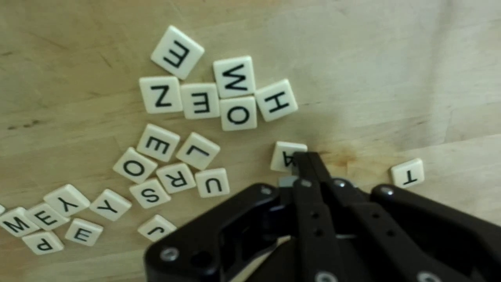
1. Can you estimate how wide the separate tile near (233, 69) actually is (cm)?
1.9
2. Checking: how far is the separate tile near (233, 69) from my camera right now (cm)?
13.8
